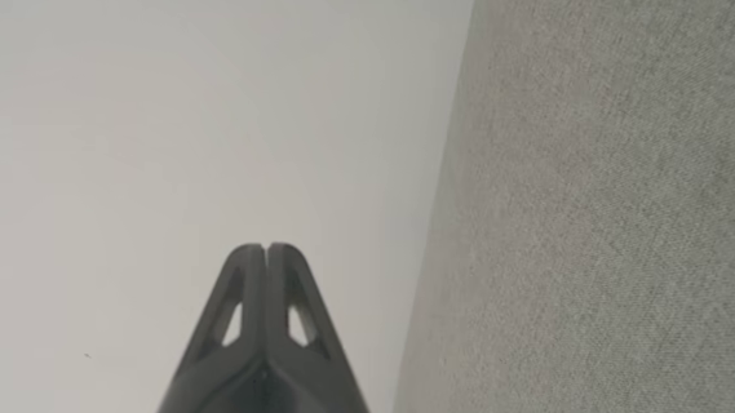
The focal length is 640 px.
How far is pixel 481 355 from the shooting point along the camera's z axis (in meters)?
0.340

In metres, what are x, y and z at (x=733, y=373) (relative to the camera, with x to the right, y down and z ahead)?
(0.091, 0.042, 0.180)

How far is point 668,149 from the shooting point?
0.656 feet

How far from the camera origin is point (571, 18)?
252mm

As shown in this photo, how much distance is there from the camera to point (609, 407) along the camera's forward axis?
0.764 feet

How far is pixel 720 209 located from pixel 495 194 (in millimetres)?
144

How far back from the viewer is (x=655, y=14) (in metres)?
0.204

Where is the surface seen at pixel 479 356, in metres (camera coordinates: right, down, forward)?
(0.055, 0.075, 0.343)

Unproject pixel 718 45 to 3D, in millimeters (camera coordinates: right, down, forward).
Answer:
(90, -42, 179)

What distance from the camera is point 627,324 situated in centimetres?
22.1

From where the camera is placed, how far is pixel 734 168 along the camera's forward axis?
177 millimetres

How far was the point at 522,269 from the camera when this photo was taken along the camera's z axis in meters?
0.292

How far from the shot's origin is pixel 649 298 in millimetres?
210

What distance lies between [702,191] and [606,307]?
59 mm
